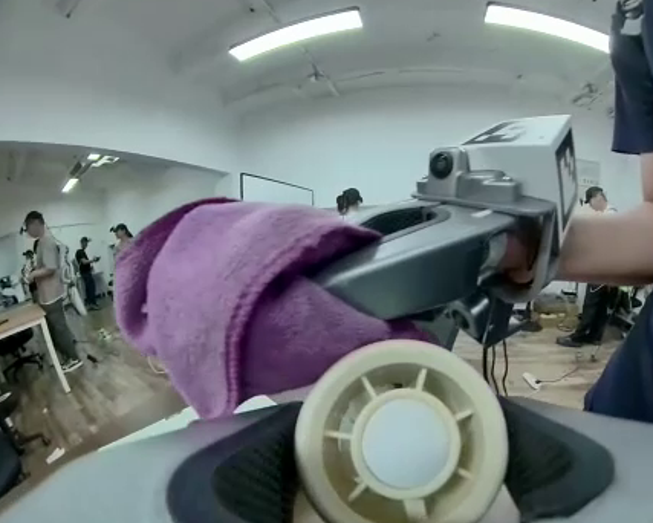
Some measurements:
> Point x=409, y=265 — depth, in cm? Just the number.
7.7
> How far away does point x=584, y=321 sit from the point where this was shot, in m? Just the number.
1.424
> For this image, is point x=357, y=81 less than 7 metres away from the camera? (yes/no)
yes
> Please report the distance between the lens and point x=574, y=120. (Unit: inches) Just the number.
67.4
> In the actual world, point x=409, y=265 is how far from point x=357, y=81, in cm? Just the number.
350.2
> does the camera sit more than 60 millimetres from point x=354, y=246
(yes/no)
yes
